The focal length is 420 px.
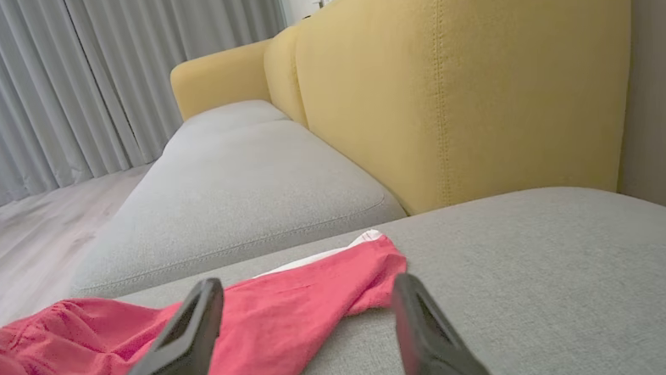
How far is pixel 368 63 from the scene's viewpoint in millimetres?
775

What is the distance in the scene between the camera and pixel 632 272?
0.31m

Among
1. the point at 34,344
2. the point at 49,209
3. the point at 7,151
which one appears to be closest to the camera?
the point at 34,344

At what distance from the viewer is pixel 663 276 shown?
0.981 feet

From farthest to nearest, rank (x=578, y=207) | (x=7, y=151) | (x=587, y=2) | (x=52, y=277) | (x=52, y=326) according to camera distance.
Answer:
1. (x=7, y=151)
2. (x=52, y=277)
3. (x=587, y=2)
4. (x=578, y=207)
5. (x=52, y=326)

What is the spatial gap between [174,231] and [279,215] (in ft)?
0.57

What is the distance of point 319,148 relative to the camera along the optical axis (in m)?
1.00

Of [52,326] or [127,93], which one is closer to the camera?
[52,326]

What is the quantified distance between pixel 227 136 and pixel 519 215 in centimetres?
114.6

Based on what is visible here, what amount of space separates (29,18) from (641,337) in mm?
4051

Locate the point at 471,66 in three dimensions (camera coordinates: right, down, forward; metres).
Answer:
(0.173, -0.149, 0.572)

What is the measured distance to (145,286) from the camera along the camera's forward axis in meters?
0.58

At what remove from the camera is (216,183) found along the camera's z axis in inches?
32.27

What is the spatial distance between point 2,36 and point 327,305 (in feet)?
13.04

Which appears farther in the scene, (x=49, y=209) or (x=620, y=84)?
(x=49, y=209)

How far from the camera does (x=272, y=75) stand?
7.703 ft

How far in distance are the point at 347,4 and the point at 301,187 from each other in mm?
402

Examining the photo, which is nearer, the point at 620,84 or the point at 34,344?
the point at 34,344

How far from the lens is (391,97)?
695 millimetres

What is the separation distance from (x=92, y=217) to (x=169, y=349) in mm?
2558

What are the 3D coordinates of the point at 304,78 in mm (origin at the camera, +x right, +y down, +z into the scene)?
(-100, -364, 1501)

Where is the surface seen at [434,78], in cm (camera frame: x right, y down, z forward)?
(13.1, -14.0, 59.0)

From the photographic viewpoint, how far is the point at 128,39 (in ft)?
11.04
